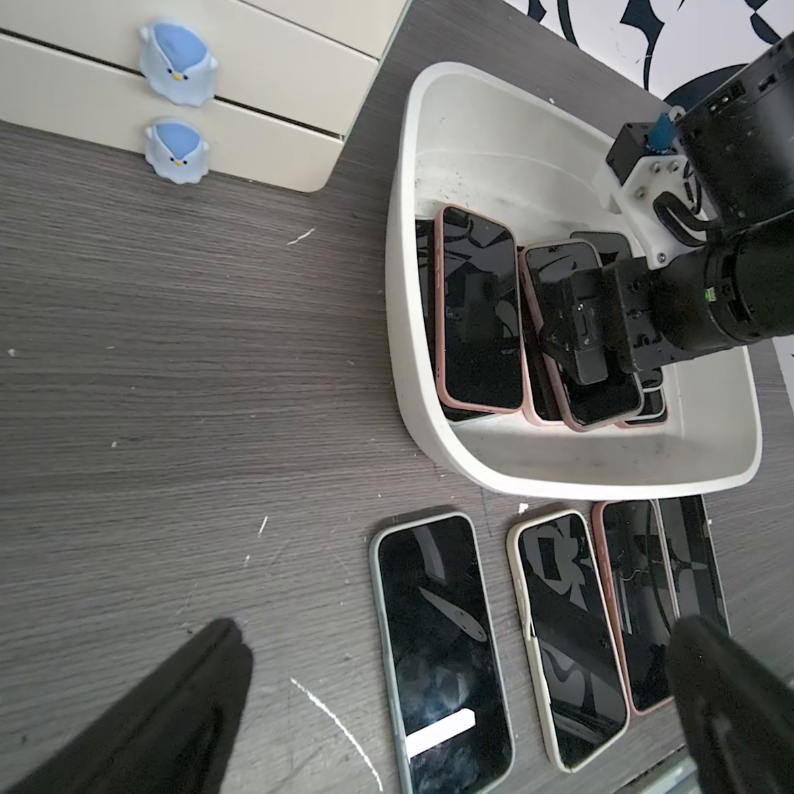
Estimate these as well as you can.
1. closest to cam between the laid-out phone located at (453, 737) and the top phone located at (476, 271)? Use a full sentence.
Between the laid-out phone located at (453, 737) and the top phone located at (476, 271), the lens is nearest to the laid-out phone.
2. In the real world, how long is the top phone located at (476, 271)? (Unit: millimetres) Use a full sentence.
The longest side of the top phone located at (476, 271) is approximately 150 mm.
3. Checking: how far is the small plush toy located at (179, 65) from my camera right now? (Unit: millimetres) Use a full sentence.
The estimated depth of the small plush toy located at (179, 65) from the camera is 195 mm.
